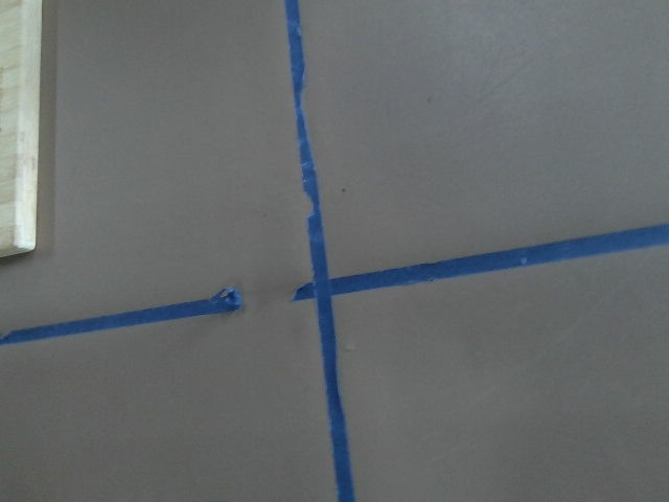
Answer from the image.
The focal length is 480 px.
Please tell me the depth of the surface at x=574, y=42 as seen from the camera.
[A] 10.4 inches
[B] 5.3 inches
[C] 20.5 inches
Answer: [A]
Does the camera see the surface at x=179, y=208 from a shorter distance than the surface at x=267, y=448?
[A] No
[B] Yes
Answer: [A]
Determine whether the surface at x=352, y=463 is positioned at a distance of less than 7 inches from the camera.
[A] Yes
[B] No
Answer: [B]
